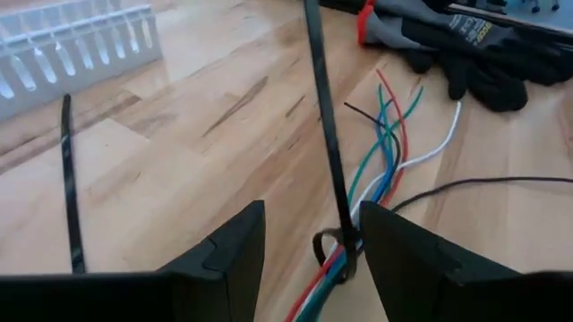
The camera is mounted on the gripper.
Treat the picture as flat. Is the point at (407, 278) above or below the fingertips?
below
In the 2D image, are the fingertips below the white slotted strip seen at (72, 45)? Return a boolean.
true
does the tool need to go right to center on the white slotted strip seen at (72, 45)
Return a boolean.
false
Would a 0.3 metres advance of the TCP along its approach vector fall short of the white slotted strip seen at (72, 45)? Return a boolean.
false
